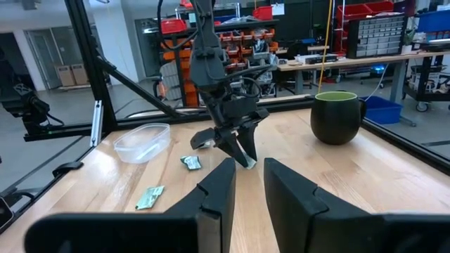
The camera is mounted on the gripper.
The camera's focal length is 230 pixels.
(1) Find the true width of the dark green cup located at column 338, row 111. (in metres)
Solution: 0.107 m.
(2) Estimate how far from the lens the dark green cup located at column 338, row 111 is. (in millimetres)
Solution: 466 mm.
